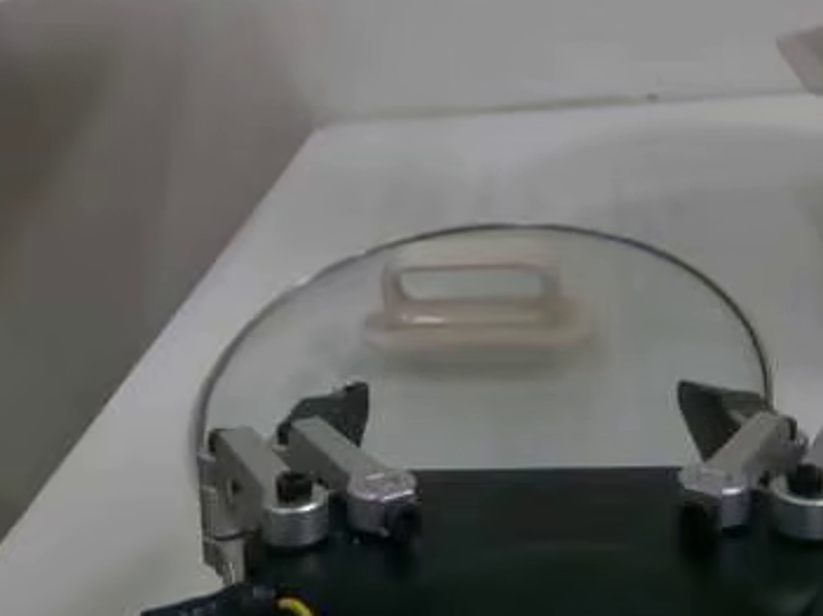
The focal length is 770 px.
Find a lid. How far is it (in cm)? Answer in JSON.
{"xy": [521, 336], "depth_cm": 37.4}
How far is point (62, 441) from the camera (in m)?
0.980
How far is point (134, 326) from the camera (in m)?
0.880
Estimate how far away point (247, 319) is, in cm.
46.2
